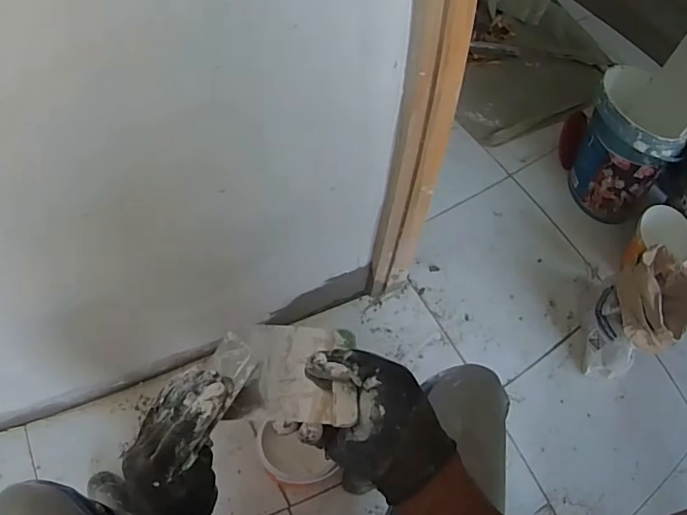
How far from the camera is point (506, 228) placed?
1400mm

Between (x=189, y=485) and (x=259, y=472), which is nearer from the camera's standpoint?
(x=189, y=485)

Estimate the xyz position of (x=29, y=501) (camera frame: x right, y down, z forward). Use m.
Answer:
(-0.344, 0.319, 0.495)

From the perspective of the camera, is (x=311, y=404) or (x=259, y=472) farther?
(x=259, y=472)

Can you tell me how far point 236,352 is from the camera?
41.8 centimetres

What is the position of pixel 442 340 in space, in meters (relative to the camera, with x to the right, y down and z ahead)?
(0.242, 0.201, 1.223)

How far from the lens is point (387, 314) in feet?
4.11

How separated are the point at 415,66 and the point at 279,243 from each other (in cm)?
39.3

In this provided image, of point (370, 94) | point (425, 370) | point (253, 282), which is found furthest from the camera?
point (425, 370)

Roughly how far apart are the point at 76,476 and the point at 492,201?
125.9 cm

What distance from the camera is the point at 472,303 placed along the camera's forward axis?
1288 mm

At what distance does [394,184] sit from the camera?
3.124 ft

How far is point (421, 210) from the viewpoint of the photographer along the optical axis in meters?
1.03

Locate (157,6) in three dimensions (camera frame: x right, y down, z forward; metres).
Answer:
(-0.177, -0.250, 0.447)

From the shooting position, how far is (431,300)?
1.28 meters

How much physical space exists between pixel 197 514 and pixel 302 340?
0.18m

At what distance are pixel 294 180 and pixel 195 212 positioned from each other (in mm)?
167

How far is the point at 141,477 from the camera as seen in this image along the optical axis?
0.36 m

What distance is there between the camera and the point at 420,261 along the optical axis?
1.35m

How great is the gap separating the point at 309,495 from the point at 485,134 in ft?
3.73

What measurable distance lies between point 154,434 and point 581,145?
4.643ft

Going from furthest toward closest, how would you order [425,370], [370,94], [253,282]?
1. [425,370]
2. [253,282]
3. [370,94]
